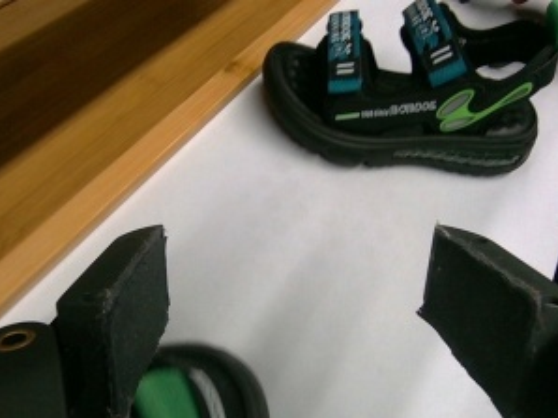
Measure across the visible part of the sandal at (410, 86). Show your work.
Actual span ≈ 16.5 cm
Opposite edges: (264, 84), (538, 88)
Apparent span = √((538 - 264)² + (88 - 84)²) = 274 px
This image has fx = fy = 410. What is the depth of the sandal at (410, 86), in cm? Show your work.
Depth = focal length · actual span / apparent span = 410 · 16.5 / 274 = 24.7 cm
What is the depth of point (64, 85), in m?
0.288
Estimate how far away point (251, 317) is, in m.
0.217
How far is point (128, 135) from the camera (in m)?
0.268
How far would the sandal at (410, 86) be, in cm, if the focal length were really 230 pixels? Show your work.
Depth = focal length · actual span / apparent span = 230 · 16.5 / 274 = 13.9 cm
